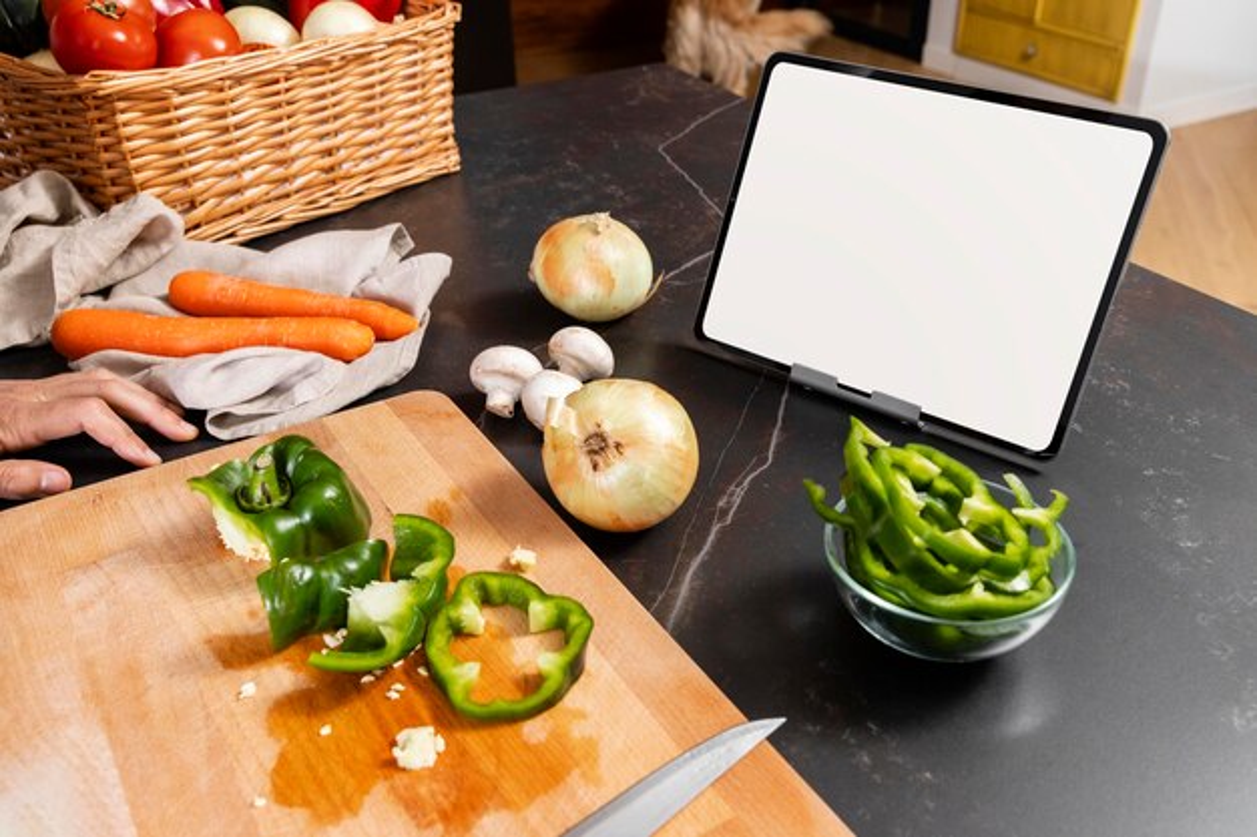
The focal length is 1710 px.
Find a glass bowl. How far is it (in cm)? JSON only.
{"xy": [946, 629], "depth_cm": 78.6}
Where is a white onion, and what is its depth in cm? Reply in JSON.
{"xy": [619, 454], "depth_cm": 88.7}
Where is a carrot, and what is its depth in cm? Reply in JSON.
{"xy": [205, 336], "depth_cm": 110.0}
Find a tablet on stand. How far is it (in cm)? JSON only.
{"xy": [926, 247], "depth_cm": 95.4}
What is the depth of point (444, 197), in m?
1.347
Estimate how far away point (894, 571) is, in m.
0.802
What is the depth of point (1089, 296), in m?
0.901
